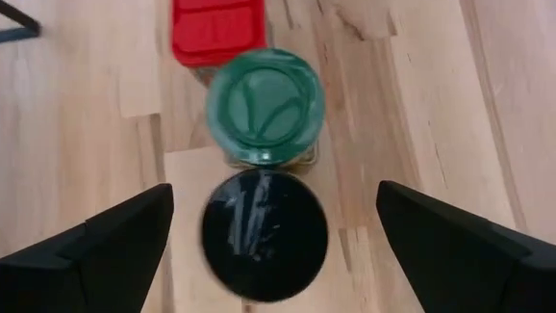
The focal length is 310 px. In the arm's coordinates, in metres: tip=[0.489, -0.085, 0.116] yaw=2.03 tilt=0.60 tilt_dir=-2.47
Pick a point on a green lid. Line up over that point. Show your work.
Green lid: pixel (265, 101)
Spot straight below the gripper: (280, 197)
Error right in the picture ≈ -0.004 m
Error up in the picture ≈ 0.034 m
Picture right, in the arm's axes = (cos(yaw), sin(yaw)) = (cos(2.03), sin(2.03)) = (-0.443, 0.896)
Picture up, in the arm's axes = (-sin(yaw), cos(yaw)) = (-0.896, -0.443)
Move = error right · picture right + error up · picture up = -0.004 · (-0.443, 0.896) + 0.034 · (-0.896, -0.443) = (-0.029, -0.019) m
New position = tip + move = (0.489, -0.085) + (-0.029, -0.019) = (0.460, -0.104) m
Length of the move = √((-0.029)² + (-0.019)²) = 0.035 m
Lined up before the move (within 0.02 m)? 0.035 ≥ 0.02, so no
